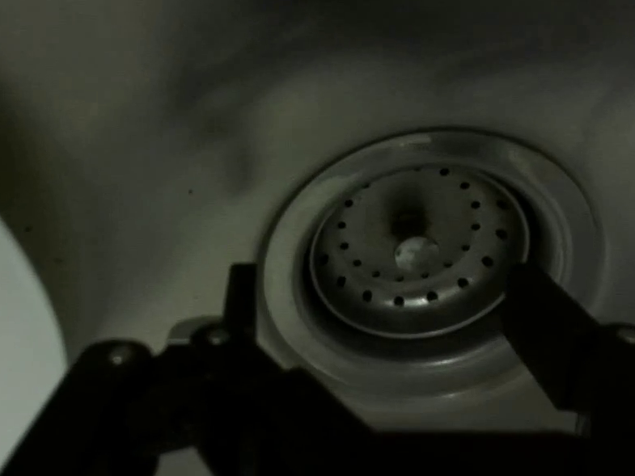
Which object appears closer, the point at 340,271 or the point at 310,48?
the point at 310,48

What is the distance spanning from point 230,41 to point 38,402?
13.2cm

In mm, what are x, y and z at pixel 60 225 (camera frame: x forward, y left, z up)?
(182, 82, 4)

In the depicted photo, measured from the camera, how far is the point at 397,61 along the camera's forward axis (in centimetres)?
16.0

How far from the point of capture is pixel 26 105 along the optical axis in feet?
0.521

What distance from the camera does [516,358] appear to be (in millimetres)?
232

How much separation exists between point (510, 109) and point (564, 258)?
62 mm

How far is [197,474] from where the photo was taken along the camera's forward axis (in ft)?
0.867

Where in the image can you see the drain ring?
(289,257)

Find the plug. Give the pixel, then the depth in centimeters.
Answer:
[417, 280], 21.6 centimeters

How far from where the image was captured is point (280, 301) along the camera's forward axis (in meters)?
0.207

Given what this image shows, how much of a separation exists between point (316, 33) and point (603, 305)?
0.141m

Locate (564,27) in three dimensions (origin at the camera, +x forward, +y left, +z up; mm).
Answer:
(158, -63, 54)

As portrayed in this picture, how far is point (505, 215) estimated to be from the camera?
0.200 m

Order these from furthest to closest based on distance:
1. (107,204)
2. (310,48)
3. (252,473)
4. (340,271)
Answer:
(340,271) > (107,204) > (310,48) > (252,473)

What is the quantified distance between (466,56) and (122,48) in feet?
0.298

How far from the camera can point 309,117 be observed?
16.8 centimetres

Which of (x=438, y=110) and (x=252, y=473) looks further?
(x=438, y=110)

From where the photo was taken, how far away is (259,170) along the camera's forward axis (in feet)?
0.579
